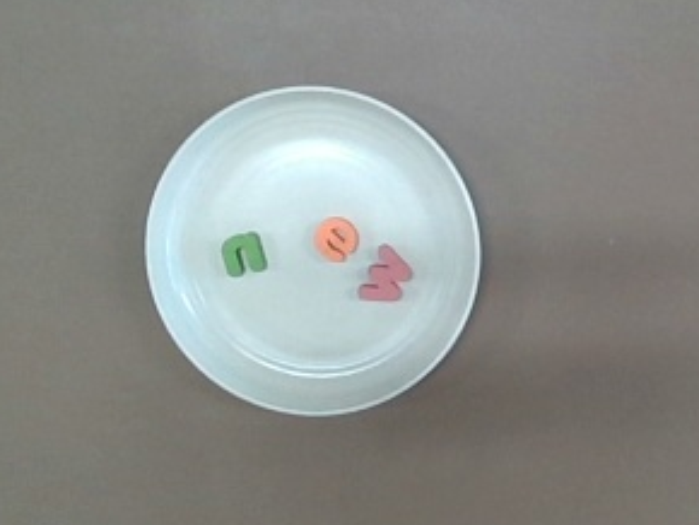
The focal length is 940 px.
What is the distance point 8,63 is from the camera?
583 millimetres

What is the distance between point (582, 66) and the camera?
54.4cm

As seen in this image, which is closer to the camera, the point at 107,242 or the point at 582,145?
the point at 582,145

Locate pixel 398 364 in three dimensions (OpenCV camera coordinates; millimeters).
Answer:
(31, 62, 575)

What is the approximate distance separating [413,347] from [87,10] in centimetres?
28.1

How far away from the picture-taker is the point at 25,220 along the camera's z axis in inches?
23.65

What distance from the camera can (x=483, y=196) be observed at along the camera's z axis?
565 millimetres

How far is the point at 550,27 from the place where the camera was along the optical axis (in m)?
0.542

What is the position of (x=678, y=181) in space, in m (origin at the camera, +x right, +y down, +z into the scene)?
(0.201, -0.049, 0.550)

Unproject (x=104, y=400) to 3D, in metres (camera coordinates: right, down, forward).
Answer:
(-0.153, 0.087, 0.617)

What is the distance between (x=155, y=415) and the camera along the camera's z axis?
615mm

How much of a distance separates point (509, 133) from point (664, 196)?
0.102 meters

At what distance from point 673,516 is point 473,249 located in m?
0.220

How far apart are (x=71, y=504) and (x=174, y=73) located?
0.938ft

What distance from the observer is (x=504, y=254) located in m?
0.570

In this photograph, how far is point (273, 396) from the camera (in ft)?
1.918

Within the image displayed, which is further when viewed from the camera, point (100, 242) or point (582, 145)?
point (100, 242)

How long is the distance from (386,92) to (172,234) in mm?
155

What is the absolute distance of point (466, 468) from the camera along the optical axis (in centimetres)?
59.7

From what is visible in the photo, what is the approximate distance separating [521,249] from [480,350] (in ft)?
0.226
